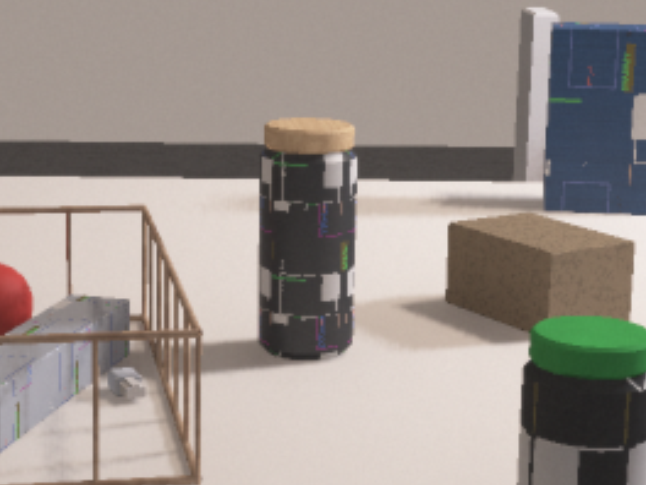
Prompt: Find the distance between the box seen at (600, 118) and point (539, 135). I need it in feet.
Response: 2.9

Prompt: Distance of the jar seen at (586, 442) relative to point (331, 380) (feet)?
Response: 1.0

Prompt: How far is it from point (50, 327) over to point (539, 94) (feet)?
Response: 5.0

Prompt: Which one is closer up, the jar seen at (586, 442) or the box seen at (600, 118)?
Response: jar

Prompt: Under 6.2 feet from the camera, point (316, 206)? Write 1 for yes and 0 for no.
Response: 1

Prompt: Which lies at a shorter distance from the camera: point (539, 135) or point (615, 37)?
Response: point (615, 37)

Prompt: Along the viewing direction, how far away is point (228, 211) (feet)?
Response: 5.0

